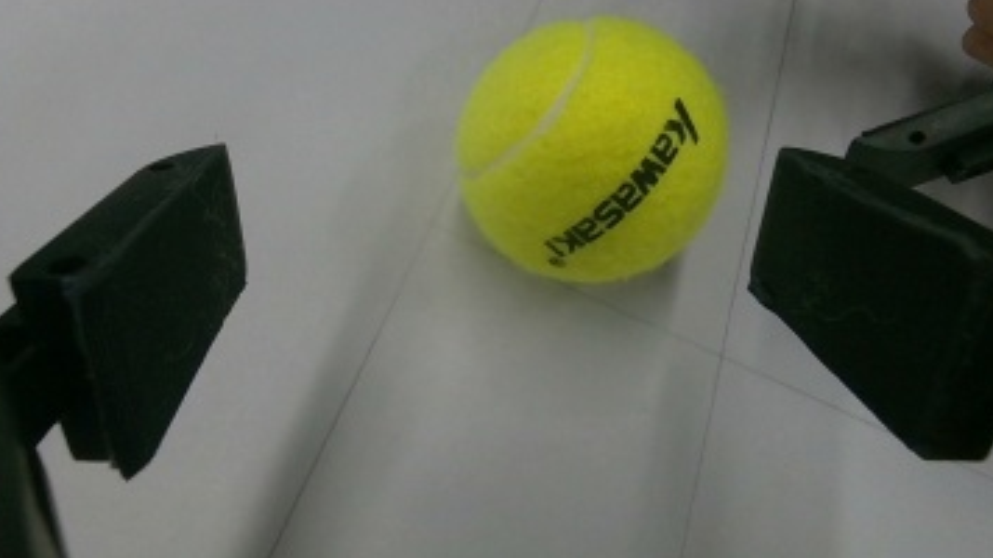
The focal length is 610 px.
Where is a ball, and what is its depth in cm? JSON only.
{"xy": [592, 149], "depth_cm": 12.5}
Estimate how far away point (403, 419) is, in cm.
15.1
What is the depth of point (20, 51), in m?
0.177
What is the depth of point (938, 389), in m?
0.065
